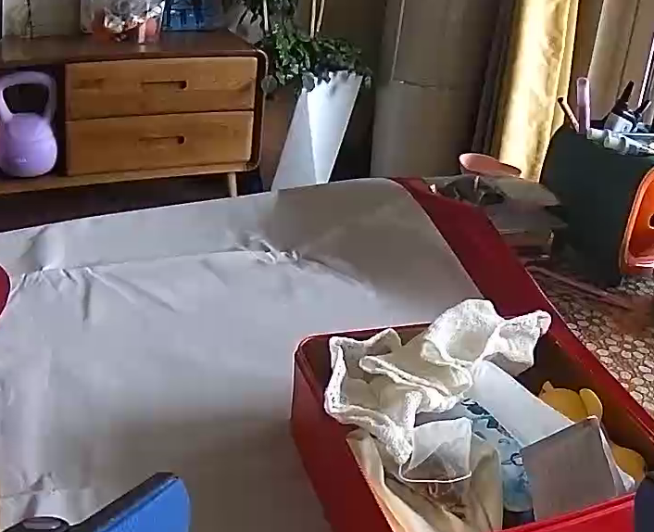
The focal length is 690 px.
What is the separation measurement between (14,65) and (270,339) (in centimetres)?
137.1

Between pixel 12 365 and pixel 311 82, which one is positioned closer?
pixel 12 365

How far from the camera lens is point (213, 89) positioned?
5.662ft

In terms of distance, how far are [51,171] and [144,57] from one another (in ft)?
1.22

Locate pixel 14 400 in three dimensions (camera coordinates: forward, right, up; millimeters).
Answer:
(441, -219, -89)

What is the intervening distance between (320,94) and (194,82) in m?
0.34

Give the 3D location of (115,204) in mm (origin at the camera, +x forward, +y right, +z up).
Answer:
(1791, -566, 167)

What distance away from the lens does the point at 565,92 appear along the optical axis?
1741 millimetres

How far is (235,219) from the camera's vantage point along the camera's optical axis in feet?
2.40

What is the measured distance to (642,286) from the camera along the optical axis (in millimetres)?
683

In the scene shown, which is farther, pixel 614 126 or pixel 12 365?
pixel 614 126

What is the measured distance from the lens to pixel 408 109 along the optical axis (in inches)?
76.02

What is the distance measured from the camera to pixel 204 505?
37.7 cm

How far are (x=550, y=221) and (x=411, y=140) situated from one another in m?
1.30

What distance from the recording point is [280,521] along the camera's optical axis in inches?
14.66

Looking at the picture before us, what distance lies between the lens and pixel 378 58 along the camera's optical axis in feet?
6.59

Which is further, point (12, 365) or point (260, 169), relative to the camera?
point (260, 169)

